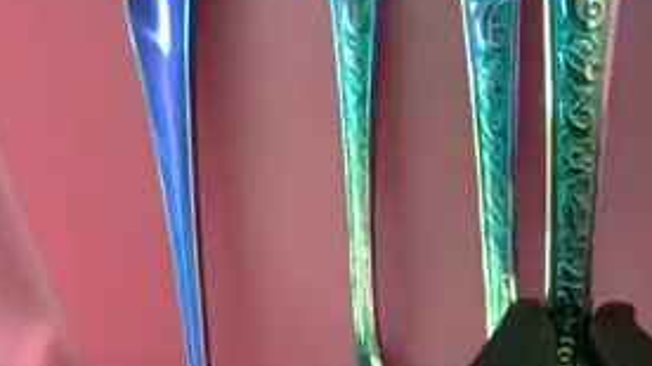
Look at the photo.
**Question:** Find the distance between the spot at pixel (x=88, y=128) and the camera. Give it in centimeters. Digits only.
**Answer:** 16.3

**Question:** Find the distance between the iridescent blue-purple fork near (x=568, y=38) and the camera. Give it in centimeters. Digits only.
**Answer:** 9.8

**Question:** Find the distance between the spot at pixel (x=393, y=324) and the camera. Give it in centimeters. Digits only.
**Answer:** 14.3

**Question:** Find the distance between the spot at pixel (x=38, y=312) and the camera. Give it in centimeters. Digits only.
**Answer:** 18.3

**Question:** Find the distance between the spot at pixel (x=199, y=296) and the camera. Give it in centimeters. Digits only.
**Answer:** 15.6

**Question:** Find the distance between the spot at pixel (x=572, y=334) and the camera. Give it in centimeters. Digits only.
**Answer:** 9.2

